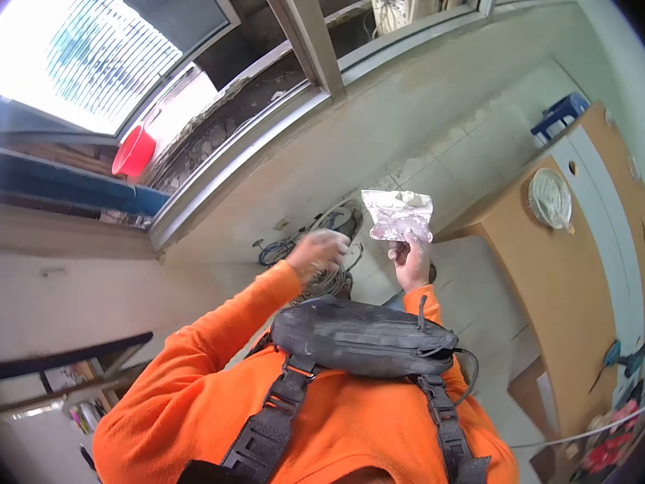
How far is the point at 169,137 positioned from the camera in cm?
182.9

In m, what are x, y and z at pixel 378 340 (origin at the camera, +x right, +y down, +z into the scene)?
(0.065, 0.113, 0.266)

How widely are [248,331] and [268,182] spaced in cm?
49.4

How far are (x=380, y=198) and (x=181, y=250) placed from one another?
586mm

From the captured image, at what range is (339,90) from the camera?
555 mm

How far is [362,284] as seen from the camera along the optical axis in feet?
4.218

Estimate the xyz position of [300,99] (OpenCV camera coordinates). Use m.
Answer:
(-0.057, -0.374, 0.574)

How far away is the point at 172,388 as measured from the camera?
18.6cm

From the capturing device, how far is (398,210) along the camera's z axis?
1.725 feet

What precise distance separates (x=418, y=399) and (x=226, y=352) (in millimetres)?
280

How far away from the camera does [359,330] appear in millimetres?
271

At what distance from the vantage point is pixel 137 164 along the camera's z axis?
1.516 m

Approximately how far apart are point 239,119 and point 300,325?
180.8 cm

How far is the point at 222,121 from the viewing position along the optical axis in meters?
1.614

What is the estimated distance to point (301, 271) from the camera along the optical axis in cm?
42.9

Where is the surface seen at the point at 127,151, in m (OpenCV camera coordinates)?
(-1.694, -0.787, 1.556)

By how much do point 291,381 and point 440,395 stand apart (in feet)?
0.547
